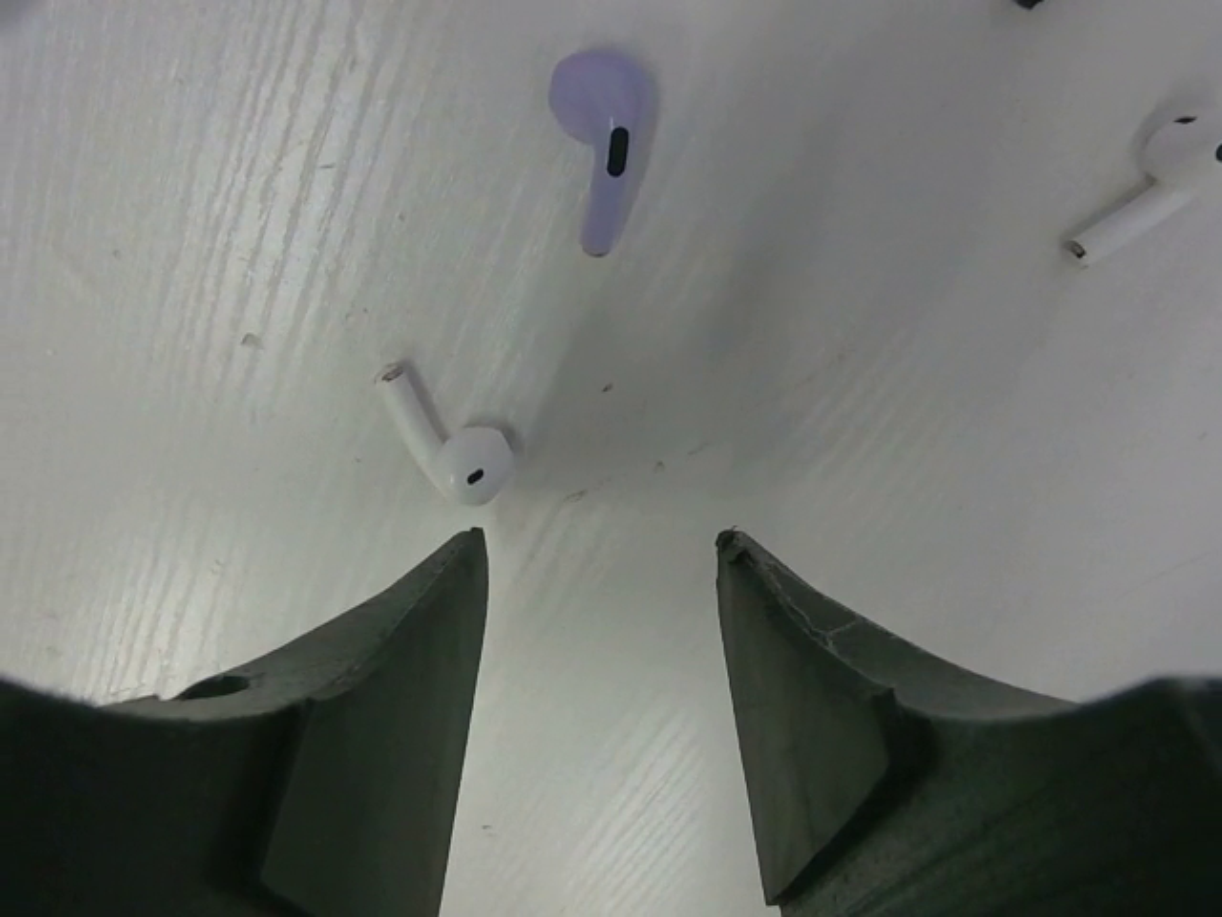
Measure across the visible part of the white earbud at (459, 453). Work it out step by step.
True span: about 3.0 cm
Endpoints: (384, 400), (505, 486)
Apparent span = sqrt((505 - 384)^2 + (486 - 400)^2) = 148 px
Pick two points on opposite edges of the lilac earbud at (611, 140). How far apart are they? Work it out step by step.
True span: about 2.7 cm
Endpoints: (590, 48), (627, 208)
Apparent span = sqrt((627 - 590)^2 + (208 - 48)^2) = 164 px
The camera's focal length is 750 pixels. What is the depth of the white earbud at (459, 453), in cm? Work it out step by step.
Depth = focal length * true span / apparent span = 750 * 3.0 / 148 = 15.2 cm
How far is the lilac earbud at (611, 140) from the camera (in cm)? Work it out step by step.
Depth = focal length * true span / apparent span = 750 * 2.7 / 164 = 12.3 cm
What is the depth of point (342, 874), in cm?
7.3
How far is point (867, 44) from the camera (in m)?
0.13
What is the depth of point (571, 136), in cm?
13.1
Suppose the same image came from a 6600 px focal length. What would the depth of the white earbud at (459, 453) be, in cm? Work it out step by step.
Depth = focal length * true span / apparent span = 6600 * 3.0 / 148 = 133.8 cm
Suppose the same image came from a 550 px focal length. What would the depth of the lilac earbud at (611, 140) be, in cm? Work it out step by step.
Depth = focal length * true span / apparent span = 550 * 2.7 / 164 = 9.1 cm
